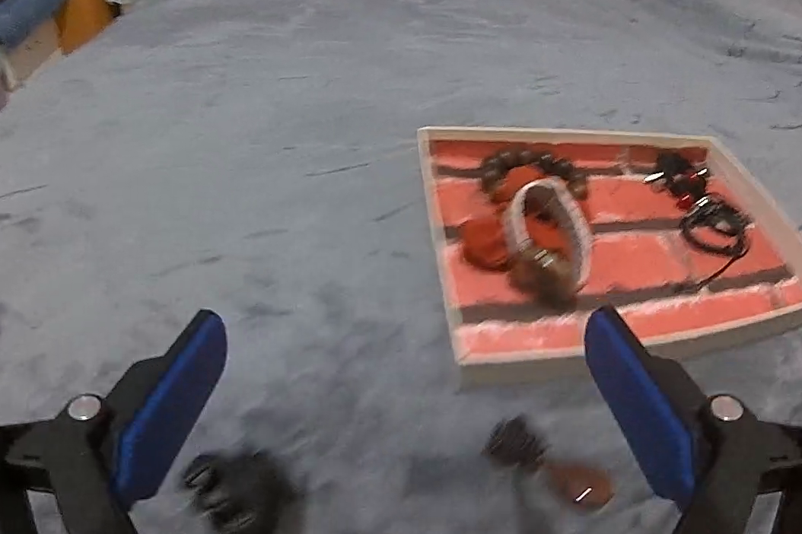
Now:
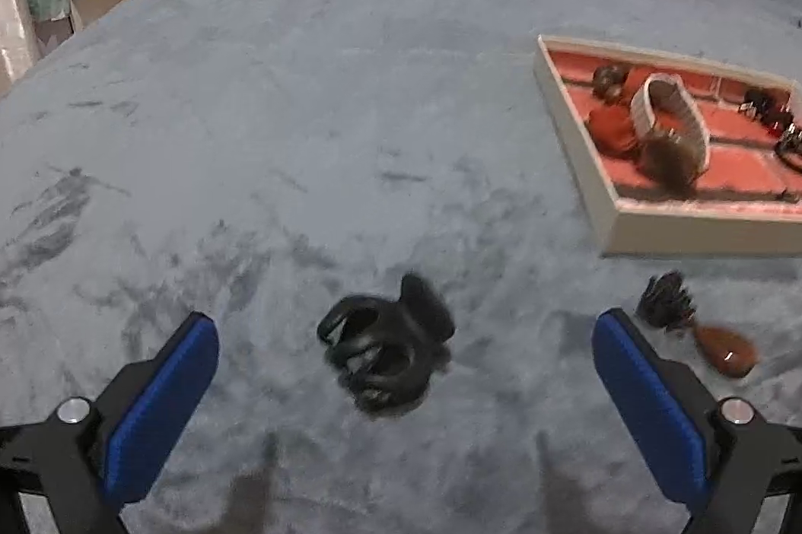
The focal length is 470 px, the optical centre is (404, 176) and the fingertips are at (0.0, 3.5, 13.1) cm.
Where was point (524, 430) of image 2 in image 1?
out of view
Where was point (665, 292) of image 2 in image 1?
[508, 439]
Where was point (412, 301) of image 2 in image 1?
[257, 458]
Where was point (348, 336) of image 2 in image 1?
[203, 490]
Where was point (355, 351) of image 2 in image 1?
[210, 504]
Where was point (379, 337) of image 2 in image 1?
[227, 493]
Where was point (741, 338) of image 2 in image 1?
[598, 471]
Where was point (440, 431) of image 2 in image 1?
out of view
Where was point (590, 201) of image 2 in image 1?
[451, 331]
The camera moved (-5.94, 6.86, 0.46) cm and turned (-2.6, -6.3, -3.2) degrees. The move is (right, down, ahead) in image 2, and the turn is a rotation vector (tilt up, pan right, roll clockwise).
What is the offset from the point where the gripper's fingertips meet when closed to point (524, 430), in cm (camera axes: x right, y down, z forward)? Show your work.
In image 1: out of view, so can't triangulate
Depth by eye ≈ 16.8 cm
Right of the camera ≈ 5.0 cm
Down from the camera ≈ 10.4 cm
From the fingertips = (right, down, depth) - fingertips = (5.0, 10.4, 16.8) - (0.0, 3.5, 13.1) = (5.0, 6.9, 3.7) cm
Would closing now pinch that exact spot? no
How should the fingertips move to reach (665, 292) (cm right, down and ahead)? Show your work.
In image 1: (508, 439)
Lens distortion: too large to triangulate
Depth by eye ≈ 19.9 cm
Right of the camera ≈ 12.8 cm
Down from the camera ≈ 5.7 cm
From the fingertips = (right, down, depth) - fingertips = (12.8, 5.7, 19.9) - (0.0, 3.5, 13.1) = (12.8, 2.2, 6.8) cm
Would closing now pinch that exact spot? no
